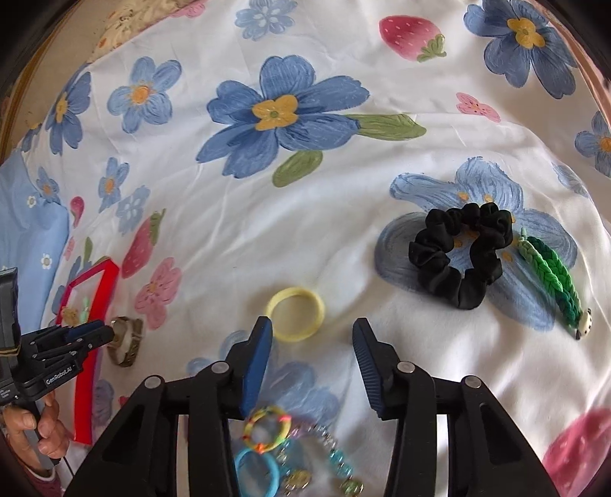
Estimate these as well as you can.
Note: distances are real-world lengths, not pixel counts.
Between pixel x=223, y=234 and pixel x=168, y=117, how far is it? Roughly 33.0 centimeters in a straight line.
Who's farther from the camera here, pixel x=221, y=190 or pixel x=137, y=132? Pixel x=137, y=132 is more distant.
At what distance from the camera does pixel x=181, y=294 appear? The camera is 19.2 centimeters from pixel x=181, y=294.
Estimate how far from the lens pixel x=375, y=166 is. 20.3 centimeters from the camera.
Pixel x=242, y=382 or pixel x=168, y=117: which one is nearer the camera? Pretty sure it's pixel x=242, y=382.
Find the depth of pixel x=223, y=234. Close to 21.1 centimeters.
How far are pixel x=242, y=382 and pixel x=375, y=166 from each other? 20.4 centimeters or so.
How far from pixel x=181, y=294 is pixel x=137, y=132? About 40.2 centimeters, straight-line.
